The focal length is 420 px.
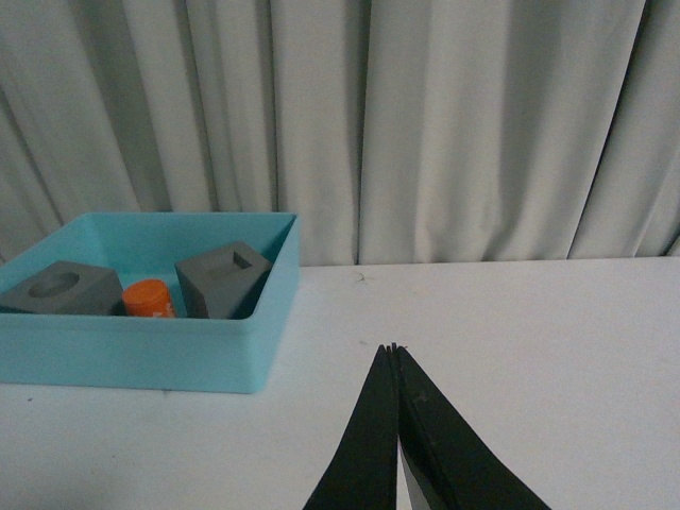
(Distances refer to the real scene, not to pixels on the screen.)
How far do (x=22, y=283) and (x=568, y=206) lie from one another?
2.289 feet

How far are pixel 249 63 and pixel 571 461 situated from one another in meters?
0.528

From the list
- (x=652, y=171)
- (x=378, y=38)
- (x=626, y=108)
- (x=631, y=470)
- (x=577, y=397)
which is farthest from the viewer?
(x=652, y=171)

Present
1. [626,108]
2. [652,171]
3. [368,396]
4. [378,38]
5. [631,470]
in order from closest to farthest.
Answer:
1. [368,396]
2. [631,470]
3. [378,38]
4. [626,108]
5. [652,171]

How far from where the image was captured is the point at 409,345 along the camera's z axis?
498mm

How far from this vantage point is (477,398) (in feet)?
1.408

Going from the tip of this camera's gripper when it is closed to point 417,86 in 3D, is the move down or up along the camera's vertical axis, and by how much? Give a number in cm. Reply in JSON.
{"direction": "up", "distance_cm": 22.8}

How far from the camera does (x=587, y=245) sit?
637 millimetres

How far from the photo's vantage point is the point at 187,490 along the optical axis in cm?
35.2

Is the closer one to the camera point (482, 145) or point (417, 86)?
point (417, 86)

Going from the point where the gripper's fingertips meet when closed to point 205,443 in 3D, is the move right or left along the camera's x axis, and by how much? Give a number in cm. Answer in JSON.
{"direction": "left", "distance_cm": 13.3}

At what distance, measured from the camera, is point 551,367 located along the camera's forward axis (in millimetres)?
464

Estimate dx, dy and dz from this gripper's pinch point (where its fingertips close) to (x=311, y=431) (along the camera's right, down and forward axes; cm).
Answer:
(-3.5, 14.0, 29.9)

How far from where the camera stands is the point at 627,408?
1.357ft

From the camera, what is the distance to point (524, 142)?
551 millimetres

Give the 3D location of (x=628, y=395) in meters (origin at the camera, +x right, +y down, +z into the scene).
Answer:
(0.294, 0.139, 0.428)

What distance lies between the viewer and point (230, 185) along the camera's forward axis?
0.580 meters

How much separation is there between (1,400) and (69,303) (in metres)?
0.120

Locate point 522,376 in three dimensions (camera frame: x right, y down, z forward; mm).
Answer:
(196, 125, 453)

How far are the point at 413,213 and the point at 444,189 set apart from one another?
2.12 inches

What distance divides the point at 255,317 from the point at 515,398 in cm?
27.4

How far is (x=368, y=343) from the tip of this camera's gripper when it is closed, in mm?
409

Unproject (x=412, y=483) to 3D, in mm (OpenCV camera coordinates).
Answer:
(14, 43, 81)

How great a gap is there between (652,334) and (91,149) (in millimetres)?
743

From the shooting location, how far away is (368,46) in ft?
1.643

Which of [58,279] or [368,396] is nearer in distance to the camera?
[368,396]

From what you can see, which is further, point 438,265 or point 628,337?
point 438,265
